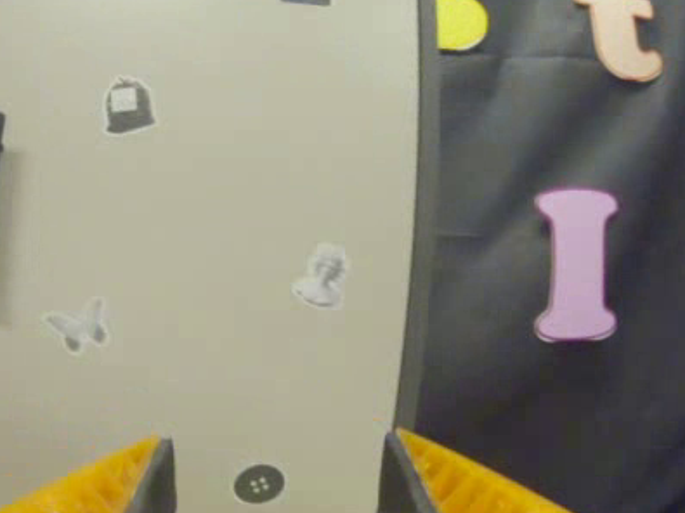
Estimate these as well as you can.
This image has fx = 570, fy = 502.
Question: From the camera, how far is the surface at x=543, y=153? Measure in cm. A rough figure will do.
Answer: 90

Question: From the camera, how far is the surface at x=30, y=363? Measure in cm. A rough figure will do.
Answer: 33

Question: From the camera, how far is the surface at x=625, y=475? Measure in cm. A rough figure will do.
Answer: 84

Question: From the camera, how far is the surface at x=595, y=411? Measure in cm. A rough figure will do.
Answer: 86

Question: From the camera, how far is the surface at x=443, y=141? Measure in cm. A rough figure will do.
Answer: 90

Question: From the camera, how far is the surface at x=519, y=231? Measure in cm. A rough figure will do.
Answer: 88

